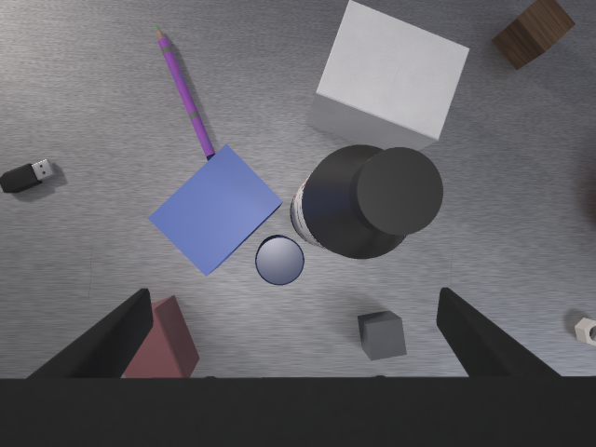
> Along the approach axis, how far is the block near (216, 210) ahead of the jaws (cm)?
About 10.5 centimeters.
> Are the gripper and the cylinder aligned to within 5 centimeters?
Yes.
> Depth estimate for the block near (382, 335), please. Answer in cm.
About 27.5 centimeters.
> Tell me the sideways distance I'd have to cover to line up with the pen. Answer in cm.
8.2 centimeters left.
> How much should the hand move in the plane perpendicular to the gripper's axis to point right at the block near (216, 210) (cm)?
4.8 centimeters left and 0.6 centimeters up.
